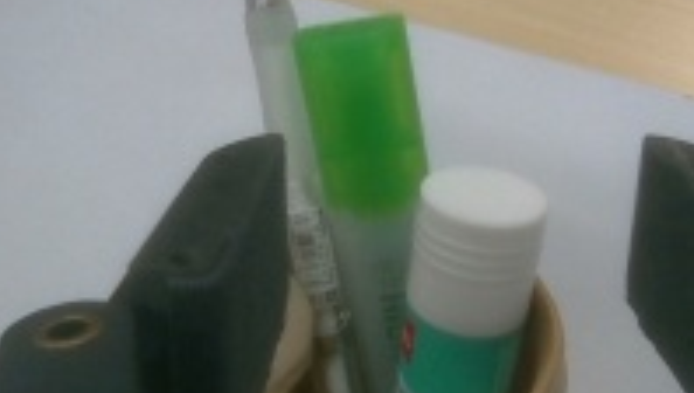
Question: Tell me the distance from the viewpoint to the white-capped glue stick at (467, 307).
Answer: 15.1 centimeters.

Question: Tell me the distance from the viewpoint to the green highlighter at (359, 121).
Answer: 16.0 centimeters.

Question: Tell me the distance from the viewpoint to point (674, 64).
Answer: 33.5 centimeters.

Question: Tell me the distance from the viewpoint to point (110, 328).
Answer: 6.8 centimeters.

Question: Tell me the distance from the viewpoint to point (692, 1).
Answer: 36.3 centimeters.

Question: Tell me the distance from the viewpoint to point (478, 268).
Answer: 14.8 centimeters.

